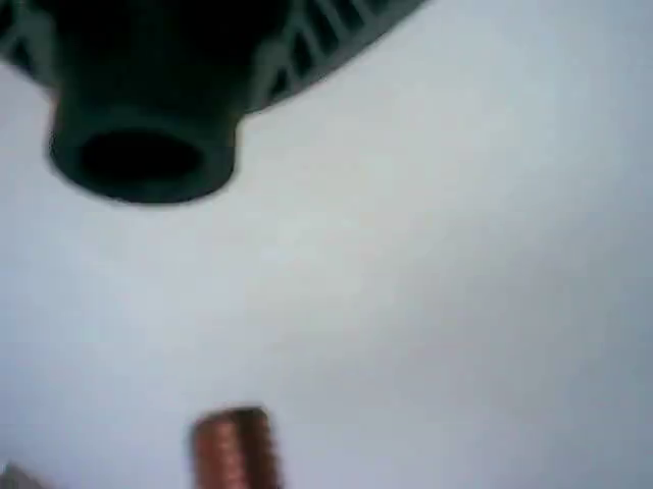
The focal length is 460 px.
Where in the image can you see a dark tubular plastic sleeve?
(144, 153)

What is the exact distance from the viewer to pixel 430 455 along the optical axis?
0.691 feet

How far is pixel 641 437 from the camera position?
21.4cm
